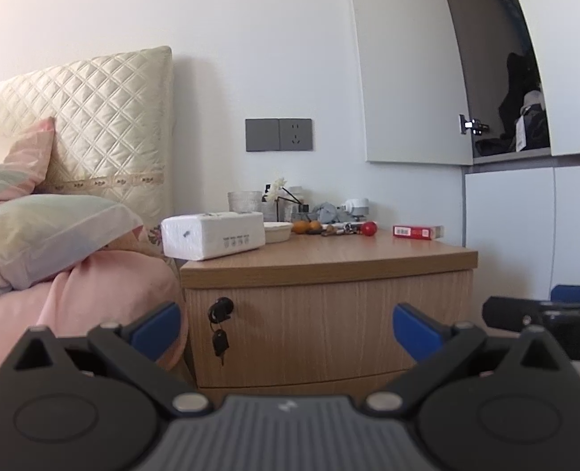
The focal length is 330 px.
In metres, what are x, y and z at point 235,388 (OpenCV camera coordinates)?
(-0.075, 0.209, 0.412)

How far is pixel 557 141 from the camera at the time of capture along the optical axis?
0.510 meters

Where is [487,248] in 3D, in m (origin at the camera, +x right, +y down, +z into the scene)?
(0.558, 0.041, 0.811)

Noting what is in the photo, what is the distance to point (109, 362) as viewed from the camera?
7.2cm

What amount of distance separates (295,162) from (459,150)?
19.56 inches

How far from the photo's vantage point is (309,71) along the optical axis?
2.690ft

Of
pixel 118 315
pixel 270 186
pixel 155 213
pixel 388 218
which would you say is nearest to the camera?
pixel 118 315

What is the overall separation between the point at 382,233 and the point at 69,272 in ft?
1.936

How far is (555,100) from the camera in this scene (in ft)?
1.613

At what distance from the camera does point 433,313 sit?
0.428 m

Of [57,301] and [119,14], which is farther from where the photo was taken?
[119,14]

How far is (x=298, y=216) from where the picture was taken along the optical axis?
0.780 metres

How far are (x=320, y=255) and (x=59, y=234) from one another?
0.366m

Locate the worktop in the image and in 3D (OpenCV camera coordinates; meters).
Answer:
[338, 257], at (0.063, 0.029, 0.427)

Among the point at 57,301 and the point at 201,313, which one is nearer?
the point at 57,301

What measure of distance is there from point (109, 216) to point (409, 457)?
529 millimetres

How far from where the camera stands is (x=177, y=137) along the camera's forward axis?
79.4 cm

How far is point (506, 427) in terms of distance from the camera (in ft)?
0.145
